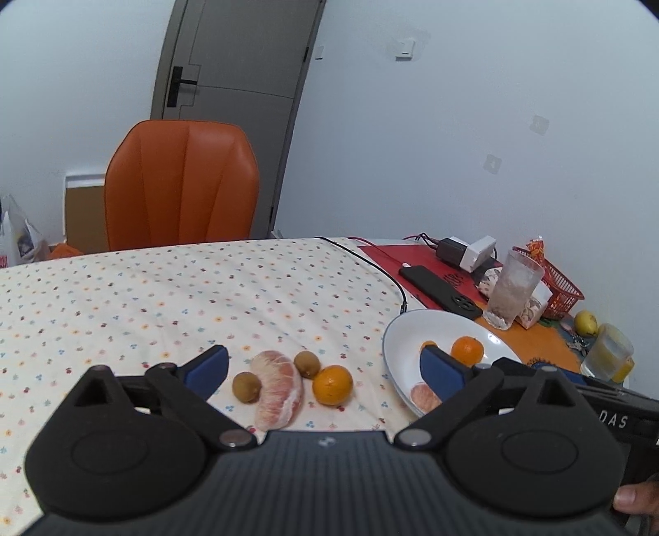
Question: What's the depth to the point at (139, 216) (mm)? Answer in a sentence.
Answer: From the lens, the point at (139, 216) is about 783 mm away.

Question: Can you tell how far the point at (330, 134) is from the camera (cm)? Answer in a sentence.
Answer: From the viewpoint of this photo, the point at (330, 134) is 147.3 cm away.

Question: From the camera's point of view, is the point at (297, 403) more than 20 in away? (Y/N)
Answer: N

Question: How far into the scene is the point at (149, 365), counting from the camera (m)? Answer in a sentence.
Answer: The camera is separated from the point at (149, 365) by 0.259 m.

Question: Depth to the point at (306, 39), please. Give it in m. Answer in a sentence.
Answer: The estimated depth of the point at (306, 39) from the camera is 1.478 m.

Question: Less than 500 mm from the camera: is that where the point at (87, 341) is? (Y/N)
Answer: Y

